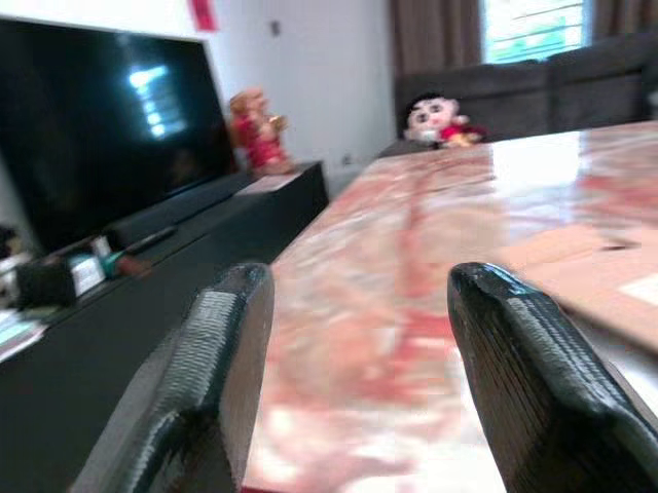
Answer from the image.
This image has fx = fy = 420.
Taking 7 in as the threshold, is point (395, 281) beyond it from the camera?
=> Yes.
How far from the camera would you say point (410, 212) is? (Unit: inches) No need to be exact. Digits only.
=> 22
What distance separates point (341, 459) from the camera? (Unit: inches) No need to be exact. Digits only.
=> 8
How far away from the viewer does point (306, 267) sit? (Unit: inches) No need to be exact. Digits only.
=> 18
